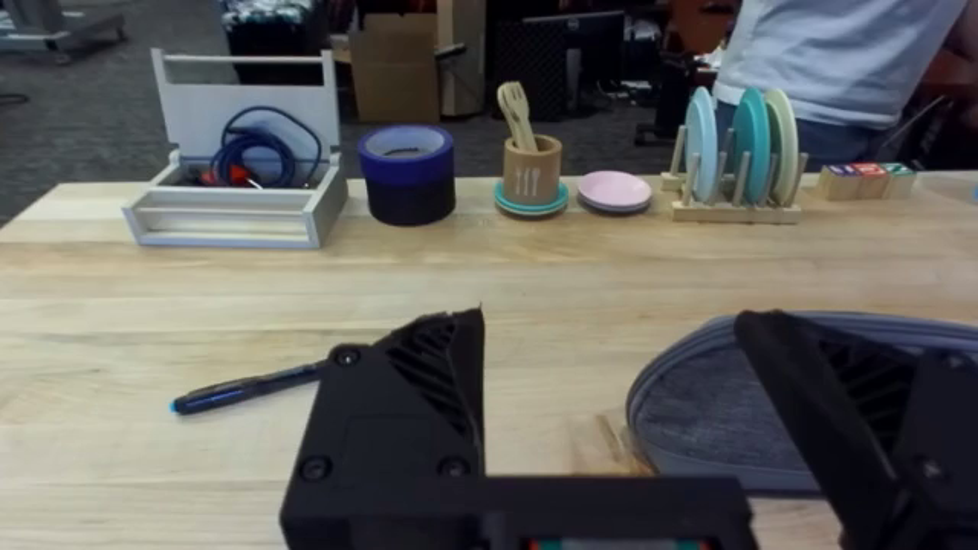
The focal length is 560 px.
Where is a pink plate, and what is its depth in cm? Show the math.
Location: (616, 190)
Endpoints: (579, 189), (650, 189)
Size in pixels = 650 - 579 = 71 px
Physical size: about 7.5 cm
Distance from the camera = focal length * physical size / size in pixels = 560 * 7.5 / 71 = 59.2 cm
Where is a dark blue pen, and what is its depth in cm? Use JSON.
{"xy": [233, 391], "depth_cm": 38.1}
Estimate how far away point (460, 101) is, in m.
3.17
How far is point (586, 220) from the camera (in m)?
0.58
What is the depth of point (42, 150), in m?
2.96
